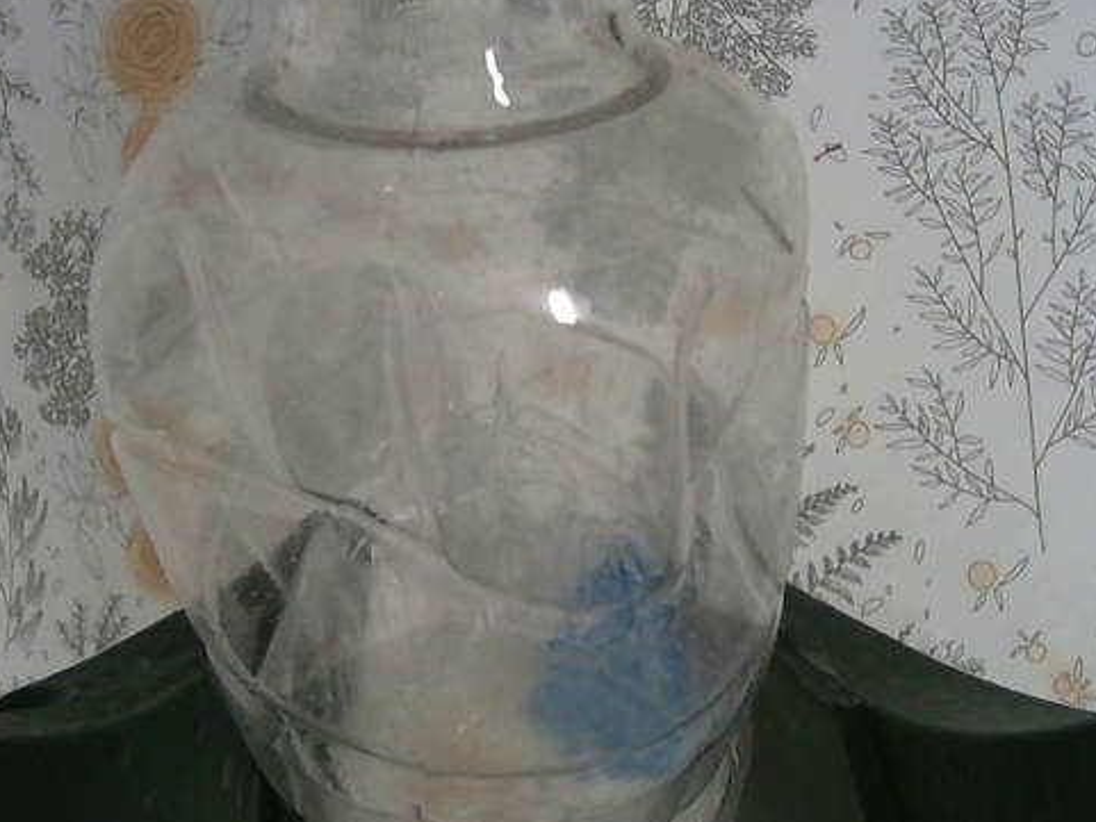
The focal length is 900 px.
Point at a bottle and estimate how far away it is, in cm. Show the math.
Position in the image: (447, 292)
Edges: (108, 418), (803, 418)
Apparent size = 803 − 108 = 695 px
True size ≈ 25.2 cm
Distance = focal length × true size / apparent size = 900 × 25.2 / 695 = 32.6 cm
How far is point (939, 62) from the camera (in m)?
0.260
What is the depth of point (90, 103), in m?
0.327
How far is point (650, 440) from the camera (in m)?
0.302
